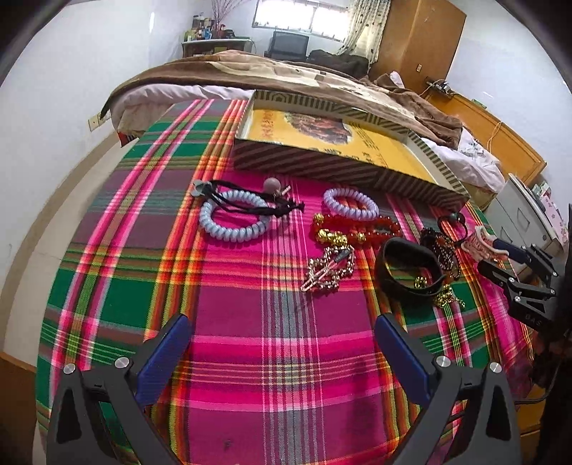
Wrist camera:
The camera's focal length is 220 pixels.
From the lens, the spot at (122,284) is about 117 mm away.
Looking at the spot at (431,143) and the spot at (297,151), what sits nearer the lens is the spot at (297,151).
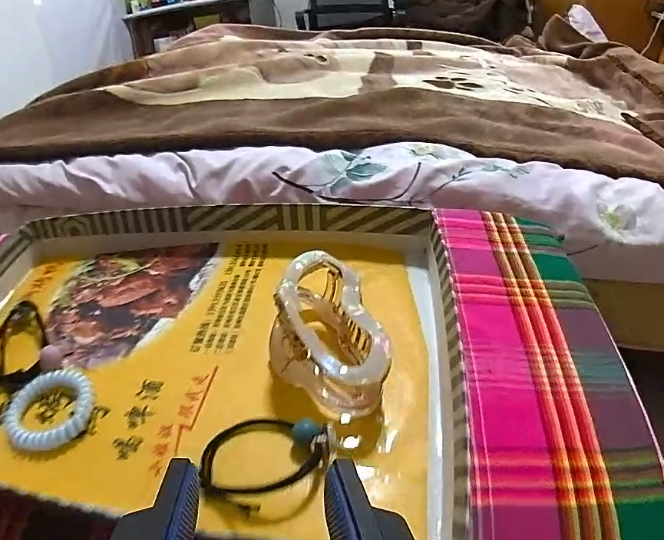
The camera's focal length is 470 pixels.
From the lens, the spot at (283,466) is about 192 mm away.
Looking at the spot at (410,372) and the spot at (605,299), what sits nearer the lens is the spot at (410,372).
